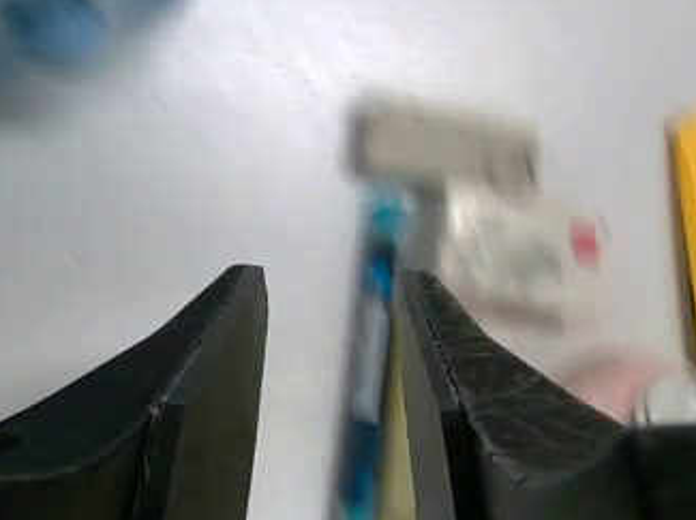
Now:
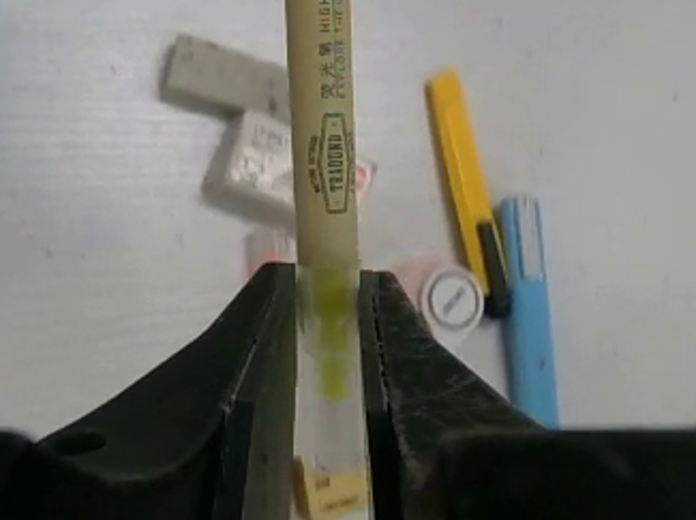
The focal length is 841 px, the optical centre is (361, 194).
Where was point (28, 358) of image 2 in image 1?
hidden
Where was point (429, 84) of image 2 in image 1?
[671, 125]
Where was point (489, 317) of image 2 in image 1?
out of view
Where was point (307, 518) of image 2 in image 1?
out of view
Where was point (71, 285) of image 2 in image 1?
hidden
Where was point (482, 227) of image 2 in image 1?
out of view
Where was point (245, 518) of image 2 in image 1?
on the gripper
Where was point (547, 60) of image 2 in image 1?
out of view
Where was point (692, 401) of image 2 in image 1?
out of view
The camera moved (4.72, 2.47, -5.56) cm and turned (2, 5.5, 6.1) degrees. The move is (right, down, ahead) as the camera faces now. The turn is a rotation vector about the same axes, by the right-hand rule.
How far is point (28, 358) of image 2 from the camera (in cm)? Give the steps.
Match in image 1: hidden, so can't triangulate
Depth ≈ 26.6 cm
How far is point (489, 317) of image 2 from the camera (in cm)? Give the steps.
Match in image 1: out of view, so can't triangulate
Depth ≈ 33.1 cm
